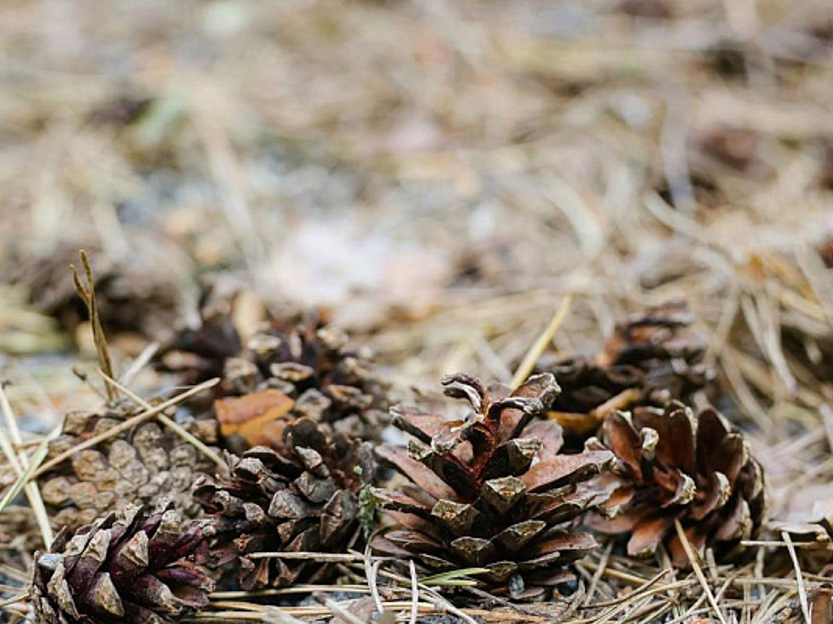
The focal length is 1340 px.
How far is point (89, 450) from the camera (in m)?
0.29
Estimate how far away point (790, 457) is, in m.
0.33
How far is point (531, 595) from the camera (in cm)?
26.9
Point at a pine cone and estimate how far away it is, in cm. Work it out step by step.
Pixel: (492, 487)
Opposite edges: (395, 415), (582, 556)
Size in pixels = sqrt((582 - 395)**2 + (556 - 415)**2) = 234 px
Actual size ~ 4.7 cm
Distance = focal length * actual size / size in pixels = 1340 * 4.7 / 234 = 26.9 cm
